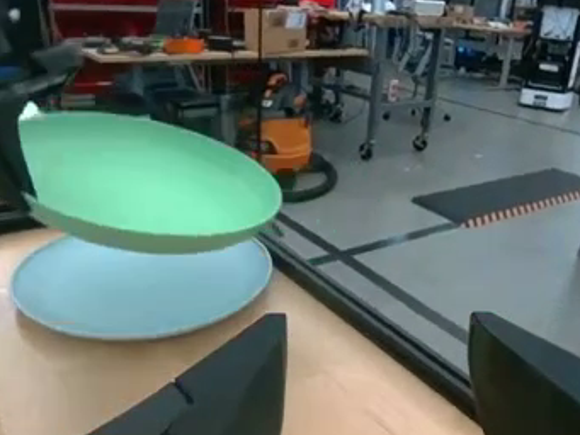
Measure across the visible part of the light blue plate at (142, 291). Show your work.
Actual span ≈ 24.4 cm
Edges: (10, 288), (264, 290)
Span in pixels = sqrt((264 - 10)^2 + (290 - 288)^2) = 254 px
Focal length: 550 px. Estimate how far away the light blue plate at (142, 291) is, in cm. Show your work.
Distance = focal length * actual span / span in pixels = 550 * 24.4 / 254 = 52.8 cm
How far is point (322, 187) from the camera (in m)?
3.27
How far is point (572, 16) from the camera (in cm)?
517.9
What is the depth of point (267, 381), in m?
0.08
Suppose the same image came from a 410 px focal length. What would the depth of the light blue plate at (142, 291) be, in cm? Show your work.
Distance = focal length * actual span / span in pixels = 410 * 24.4 / 254 = 39.4 cm
